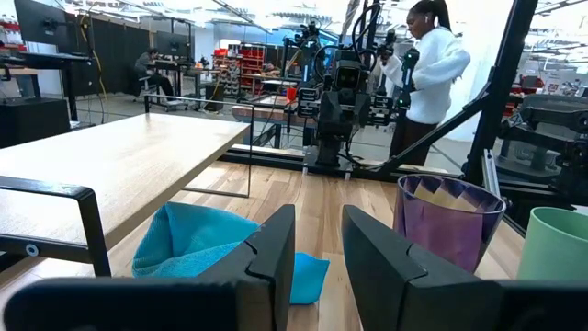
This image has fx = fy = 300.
<question>Checking alignment with the purple tumbler: does the arm go left or right?</question>
<answer>Right.</answer>
<question>What is the projected distance from the fingertips to the light blue cloth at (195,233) along the approach direction? Roughly is fine.</question>
<answer>Approx. 23 centimeters.</answer>
<question>I'm trying to aim at the light blue cloth — tell me the sideways and up/down shift. Roughly is fine.</question>
<answer>14 centimeters left; 15 centimeters down.</answer>
<question>alignment move for the green cup? Roughly is fine.</question>
<answer>25 centimeters right; 13 centimeters down.</answer>
